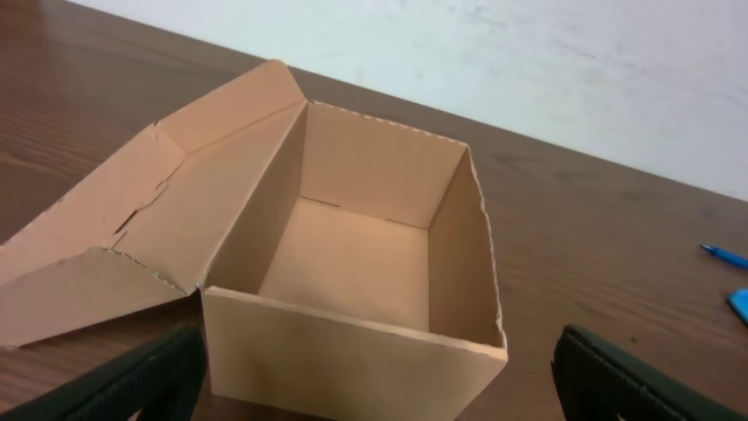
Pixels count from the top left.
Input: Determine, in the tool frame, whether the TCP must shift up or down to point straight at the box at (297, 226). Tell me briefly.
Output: Move down.
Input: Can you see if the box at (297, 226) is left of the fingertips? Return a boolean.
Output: True
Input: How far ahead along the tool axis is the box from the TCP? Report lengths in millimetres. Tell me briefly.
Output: The box: 221 mm.
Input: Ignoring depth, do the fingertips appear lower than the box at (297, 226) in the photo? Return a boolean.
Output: True.
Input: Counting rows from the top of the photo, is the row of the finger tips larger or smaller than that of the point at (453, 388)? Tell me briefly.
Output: The row number is smaller for the finger tips.
